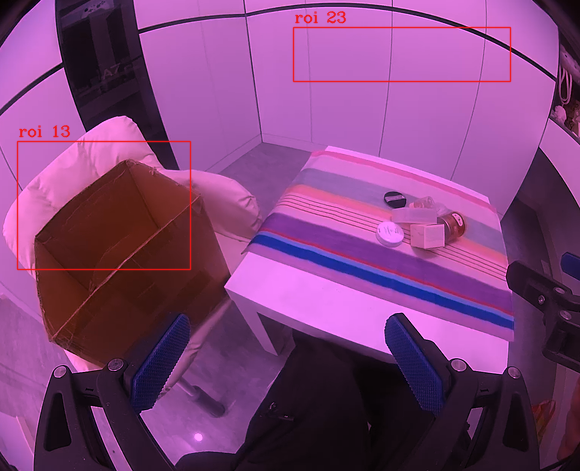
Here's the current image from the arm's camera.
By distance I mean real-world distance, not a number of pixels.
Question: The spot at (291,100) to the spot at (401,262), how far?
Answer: roughly 134.5 cm

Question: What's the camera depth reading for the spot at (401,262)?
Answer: About 39.5 cm.

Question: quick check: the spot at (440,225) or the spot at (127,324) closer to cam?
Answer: The spot at (127,324) is closer.

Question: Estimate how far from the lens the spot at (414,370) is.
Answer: Estimated at 7.1 cm.

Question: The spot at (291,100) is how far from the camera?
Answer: About 134.4 cm from the camera.

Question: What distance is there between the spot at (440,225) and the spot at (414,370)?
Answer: It's about 37.8 cm.

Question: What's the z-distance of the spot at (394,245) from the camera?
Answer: The depth is 41.6 cm.

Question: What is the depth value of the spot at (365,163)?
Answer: I'd estimate 62.0 cm.

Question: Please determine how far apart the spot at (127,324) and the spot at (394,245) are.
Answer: 45.9 cm

